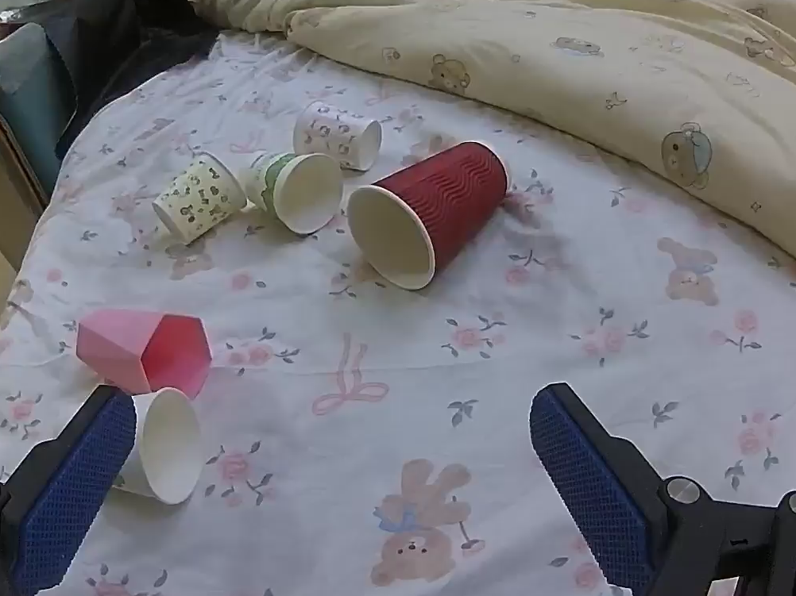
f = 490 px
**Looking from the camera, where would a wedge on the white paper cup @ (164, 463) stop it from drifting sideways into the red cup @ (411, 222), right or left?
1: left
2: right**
2

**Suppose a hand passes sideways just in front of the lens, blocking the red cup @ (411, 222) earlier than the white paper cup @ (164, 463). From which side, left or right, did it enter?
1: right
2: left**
1

